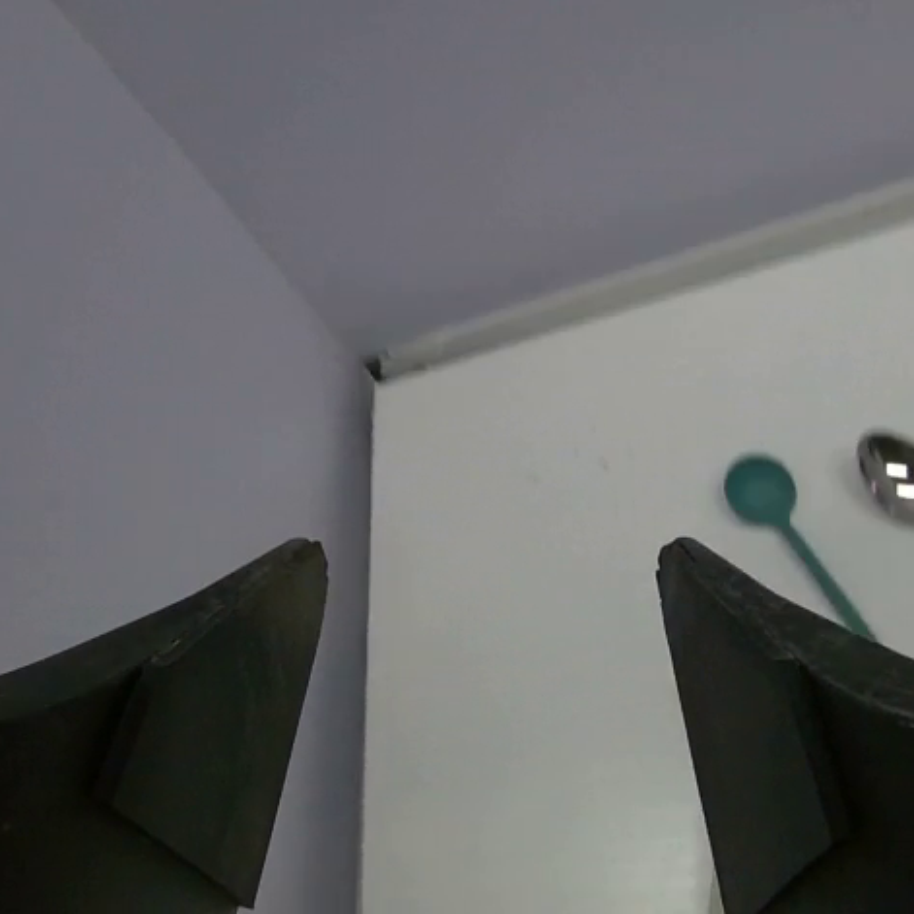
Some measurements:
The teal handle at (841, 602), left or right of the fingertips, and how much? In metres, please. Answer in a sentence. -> I need to move sideways to line up with the teal handle at (841, 602), and the move is 0.186 m right.
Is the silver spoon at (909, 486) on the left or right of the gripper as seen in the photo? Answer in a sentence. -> Aligning the TCP with the silver spoon at (909, 486) requires a shift to the right.
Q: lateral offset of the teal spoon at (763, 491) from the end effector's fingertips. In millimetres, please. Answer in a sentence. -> The side offset from the fingertips to the teal spoon at (763, 491) works out to 156 mm right.
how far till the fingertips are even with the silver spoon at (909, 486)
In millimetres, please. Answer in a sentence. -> The gripper's remaining advance to be level with the silver spoon at (909, 486) is 171 mm.
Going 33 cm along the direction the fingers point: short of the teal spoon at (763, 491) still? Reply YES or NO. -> NO
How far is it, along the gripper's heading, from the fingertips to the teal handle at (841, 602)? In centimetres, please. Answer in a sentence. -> For the fingertips to be even with the teal handle at (841, 602), the arm must advance 11.9 cm.
